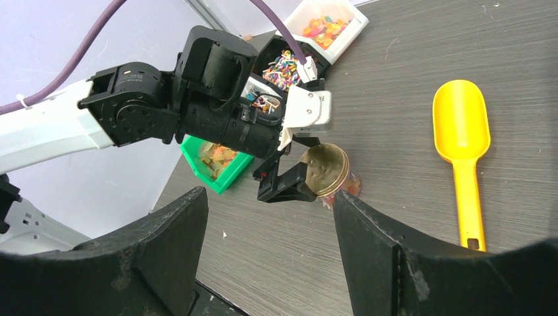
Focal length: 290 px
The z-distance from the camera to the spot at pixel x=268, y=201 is 0.383 m.
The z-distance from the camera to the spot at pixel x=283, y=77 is 0.631 m.
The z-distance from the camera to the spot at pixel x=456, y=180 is 0.340 m.
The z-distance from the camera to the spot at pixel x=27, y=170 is 0.650 m.
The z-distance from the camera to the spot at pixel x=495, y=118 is 0.381 m.
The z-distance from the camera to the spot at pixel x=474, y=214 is 0.316 m.
